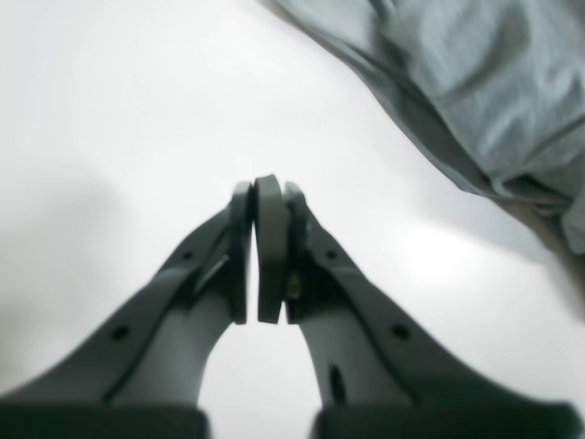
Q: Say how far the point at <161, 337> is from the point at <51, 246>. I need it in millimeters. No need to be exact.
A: 169 mm
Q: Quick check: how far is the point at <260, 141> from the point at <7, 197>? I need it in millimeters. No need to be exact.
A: 164 mm
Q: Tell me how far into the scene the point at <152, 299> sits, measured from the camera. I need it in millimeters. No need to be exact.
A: 67 mm
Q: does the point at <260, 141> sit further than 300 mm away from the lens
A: nope
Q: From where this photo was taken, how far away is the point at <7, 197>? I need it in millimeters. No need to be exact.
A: 184 mm
